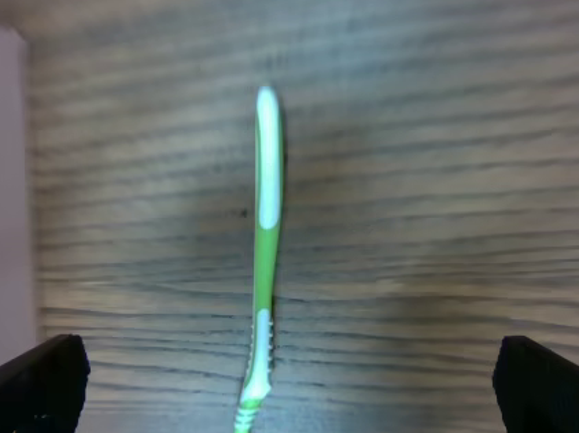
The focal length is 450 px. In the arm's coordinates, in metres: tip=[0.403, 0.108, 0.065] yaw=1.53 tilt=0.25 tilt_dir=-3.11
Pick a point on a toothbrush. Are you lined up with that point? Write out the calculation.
Toothbrush: pixel (268, 140)
Spot straight below the gripper: (288, 253)
Error right in the image ~ -0.008 m
Error up in the image ~ 0.043 m
Image right, in the arm's axes = (cos(yaw), sin(yaw)) = (cos(1.53), sin(1.53)) = (0.041, 0.999)
Image up, in the arm's axes = (-sin(yaw), cos(yaw)) = (-0.999, 0.041)
Move = error right * image right + error up * image up = -0.008 * (0.041, 0.999) + 0.043 * (-0.999, 0.041) = (-0.043, -0.006) m
Goal = tip + move = (0.403, 0.108) + (-0.043, -0.006) = (0.360, 0.102) m
Length of the move = sqrt((-0.043)**2 + (-0.006)**2) = 0.043 m
Lined up (within 0.02 m)? 0.043 >= 0.02, so no
